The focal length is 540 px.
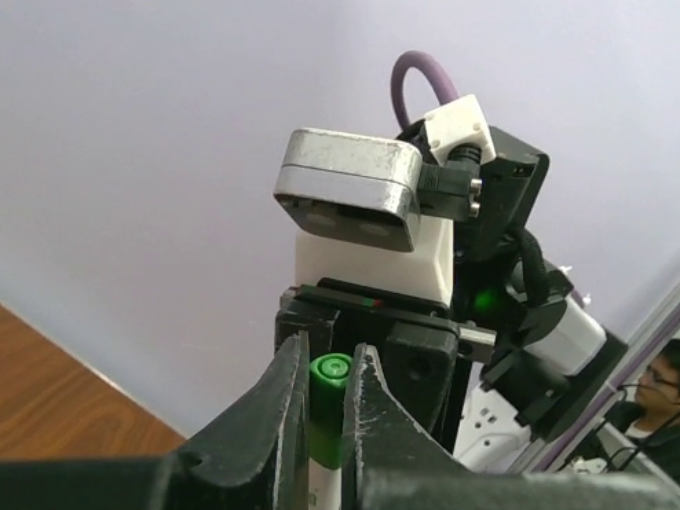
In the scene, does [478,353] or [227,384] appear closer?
[478,353]

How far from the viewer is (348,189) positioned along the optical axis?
0.518 feet

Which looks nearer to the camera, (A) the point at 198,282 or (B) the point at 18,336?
(B) the point at 18,336

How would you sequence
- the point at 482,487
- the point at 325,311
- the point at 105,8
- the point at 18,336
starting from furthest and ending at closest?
the point at 105,8, the point at 18,336, the point at 325,311, the point at 482,487

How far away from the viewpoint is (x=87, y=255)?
2.532 feet

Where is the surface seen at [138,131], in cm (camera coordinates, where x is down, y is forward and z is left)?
(-16.8, 74.5, 27.4)

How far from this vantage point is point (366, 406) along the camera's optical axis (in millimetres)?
97

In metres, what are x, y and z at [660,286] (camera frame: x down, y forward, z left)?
(0.045, 0.738, -0.455)

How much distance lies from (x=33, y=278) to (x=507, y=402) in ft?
2.187

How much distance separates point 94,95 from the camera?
741 mm

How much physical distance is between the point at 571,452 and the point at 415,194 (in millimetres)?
672

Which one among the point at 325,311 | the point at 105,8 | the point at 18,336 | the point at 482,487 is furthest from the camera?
the point at 105,8

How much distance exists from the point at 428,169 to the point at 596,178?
651 millimetres

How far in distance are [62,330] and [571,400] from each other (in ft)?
2.213

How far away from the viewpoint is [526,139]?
715 mm

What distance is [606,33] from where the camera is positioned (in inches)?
27.21

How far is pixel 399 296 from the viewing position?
7.56 inches

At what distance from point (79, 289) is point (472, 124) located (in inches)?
29.25

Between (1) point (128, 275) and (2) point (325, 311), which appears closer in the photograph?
(2) point (325, 311)

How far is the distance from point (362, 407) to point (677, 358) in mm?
1758

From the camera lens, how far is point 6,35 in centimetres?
73.5

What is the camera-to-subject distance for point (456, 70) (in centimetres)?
70.8

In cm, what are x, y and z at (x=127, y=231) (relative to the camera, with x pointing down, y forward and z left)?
(-3.2, 76.5, 29.8)
